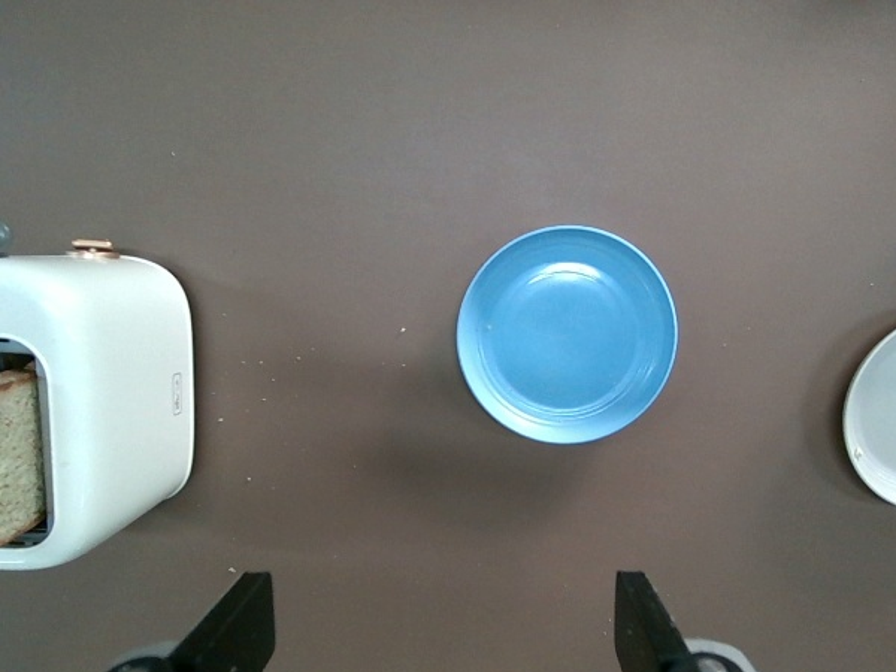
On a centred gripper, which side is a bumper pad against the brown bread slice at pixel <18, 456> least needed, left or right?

Right.

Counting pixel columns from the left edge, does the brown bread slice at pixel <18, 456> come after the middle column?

No.

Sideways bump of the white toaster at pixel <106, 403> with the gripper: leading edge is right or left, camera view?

Left.

